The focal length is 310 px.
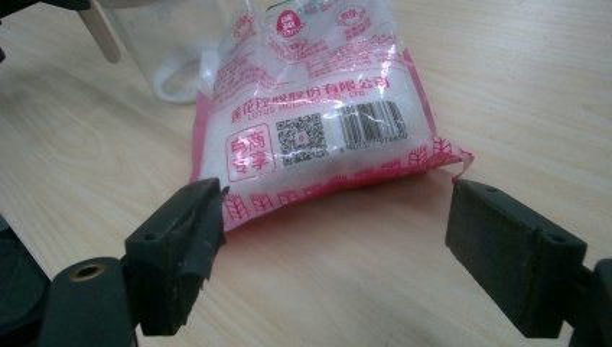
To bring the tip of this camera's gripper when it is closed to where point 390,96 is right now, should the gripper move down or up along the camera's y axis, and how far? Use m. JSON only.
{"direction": "up", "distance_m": 0.043}

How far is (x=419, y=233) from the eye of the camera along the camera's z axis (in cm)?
15.2

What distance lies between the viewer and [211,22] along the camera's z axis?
23.9 cm

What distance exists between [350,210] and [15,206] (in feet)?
0.700

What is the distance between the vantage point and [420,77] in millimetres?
228

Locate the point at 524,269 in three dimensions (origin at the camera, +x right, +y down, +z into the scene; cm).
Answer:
(4.8, 2.1, 6.9)

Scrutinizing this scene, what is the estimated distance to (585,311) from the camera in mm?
61

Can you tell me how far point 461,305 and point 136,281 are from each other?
0.401ft

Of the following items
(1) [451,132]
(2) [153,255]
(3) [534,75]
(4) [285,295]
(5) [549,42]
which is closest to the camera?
(2) [153,255]

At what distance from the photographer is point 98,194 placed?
0.198 meters

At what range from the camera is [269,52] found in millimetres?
185

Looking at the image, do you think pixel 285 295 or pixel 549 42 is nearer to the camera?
pixel 285 295

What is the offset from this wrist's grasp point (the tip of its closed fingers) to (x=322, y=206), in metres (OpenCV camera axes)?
(0.000, 0.011, 0.057)

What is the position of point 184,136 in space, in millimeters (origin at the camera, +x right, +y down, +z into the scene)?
(-86, -26, 222)

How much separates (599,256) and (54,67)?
0.457 metres

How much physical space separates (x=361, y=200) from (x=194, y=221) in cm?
10.7

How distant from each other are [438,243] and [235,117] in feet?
0.382

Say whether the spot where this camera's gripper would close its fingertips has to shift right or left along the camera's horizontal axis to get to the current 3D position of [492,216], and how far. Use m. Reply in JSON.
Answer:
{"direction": "right", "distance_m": 0.038}

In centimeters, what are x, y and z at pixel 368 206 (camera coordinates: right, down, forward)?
(3.3, 1.7, 16.5)

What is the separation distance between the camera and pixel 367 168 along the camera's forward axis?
144 mm

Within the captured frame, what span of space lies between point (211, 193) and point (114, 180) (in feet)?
0.494

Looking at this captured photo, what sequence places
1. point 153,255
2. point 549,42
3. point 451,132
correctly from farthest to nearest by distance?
1. point 549,42
2. point 451,132
3. point 153,255

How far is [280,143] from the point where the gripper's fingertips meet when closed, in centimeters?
4.3

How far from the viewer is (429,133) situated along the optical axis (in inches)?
5.84

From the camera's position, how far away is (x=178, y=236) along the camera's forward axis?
0.069 meters

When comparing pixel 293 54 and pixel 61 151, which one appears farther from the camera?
pixel 61 151
